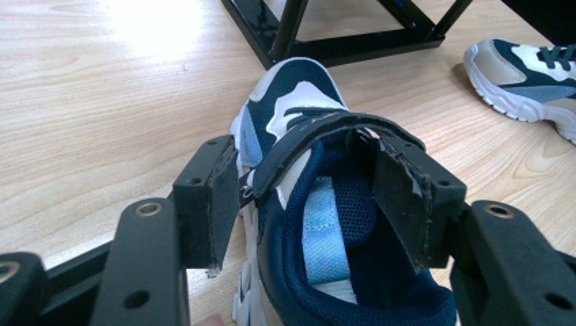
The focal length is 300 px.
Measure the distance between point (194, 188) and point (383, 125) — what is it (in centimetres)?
8.5

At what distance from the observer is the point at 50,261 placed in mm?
153

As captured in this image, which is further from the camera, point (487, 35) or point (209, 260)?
point (487, 35)

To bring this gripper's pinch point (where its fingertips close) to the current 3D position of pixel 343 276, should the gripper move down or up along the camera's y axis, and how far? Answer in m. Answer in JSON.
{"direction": "down", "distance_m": 0.047}

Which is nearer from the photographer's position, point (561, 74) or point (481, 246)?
point (481, 246)

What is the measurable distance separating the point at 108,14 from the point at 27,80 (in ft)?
0.304

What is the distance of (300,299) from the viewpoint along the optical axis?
0.296 feet

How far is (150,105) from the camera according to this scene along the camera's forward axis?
0.219 m

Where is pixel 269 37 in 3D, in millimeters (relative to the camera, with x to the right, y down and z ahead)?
(-17, -120, 280)

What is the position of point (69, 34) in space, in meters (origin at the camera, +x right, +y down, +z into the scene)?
(-0.173, -0.102, 0.232)

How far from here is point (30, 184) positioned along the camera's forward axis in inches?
6.66

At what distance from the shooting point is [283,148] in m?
0.119

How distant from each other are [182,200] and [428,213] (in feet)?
0.213

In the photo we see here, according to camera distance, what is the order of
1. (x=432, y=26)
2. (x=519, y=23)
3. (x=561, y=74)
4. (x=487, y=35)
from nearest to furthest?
(x=561, y=74), (x=432, y=26), (x=487, y=35), (x=519, y=23)

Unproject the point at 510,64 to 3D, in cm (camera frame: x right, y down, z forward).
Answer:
(24.5, -10.9, 32.3)

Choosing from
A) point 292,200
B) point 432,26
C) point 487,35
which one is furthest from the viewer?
point 487,35

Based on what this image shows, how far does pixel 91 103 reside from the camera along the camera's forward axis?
8.11 inches

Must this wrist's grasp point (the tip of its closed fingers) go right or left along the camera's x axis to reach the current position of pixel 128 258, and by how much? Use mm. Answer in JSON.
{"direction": "left", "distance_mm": 41}

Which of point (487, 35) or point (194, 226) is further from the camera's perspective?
point (487, 35)

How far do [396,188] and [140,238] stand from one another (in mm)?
75

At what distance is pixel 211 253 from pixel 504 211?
75mm

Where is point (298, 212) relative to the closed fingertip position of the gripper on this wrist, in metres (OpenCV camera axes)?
(-0.006, 0.016, -0.007)

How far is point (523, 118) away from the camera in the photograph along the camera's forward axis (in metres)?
0.347

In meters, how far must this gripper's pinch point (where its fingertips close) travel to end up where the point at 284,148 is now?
0.015

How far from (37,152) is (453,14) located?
433 millimetres

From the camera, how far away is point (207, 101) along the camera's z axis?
235mm

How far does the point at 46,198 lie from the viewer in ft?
0.549
